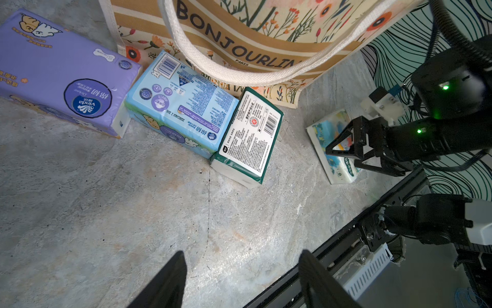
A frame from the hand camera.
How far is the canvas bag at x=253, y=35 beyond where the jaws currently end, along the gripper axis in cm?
18.7 centimeters

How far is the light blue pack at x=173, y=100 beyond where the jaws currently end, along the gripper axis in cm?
19.1 centimeters

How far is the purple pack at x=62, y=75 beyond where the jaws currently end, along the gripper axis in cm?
15.9 centimeters

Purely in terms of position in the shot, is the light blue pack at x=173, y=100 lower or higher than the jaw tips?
Higher

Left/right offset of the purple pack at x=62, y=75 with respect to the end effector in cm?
21.2 centimeters to the left

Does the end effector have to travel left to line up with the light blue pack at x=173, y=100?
Yes

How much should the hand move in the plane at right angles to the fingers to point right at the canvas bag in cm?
1.4 centimeters to the right, 11.7 centimeters up

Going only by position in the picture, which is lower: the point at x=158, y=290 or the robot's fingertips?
The point at x=158, y=290

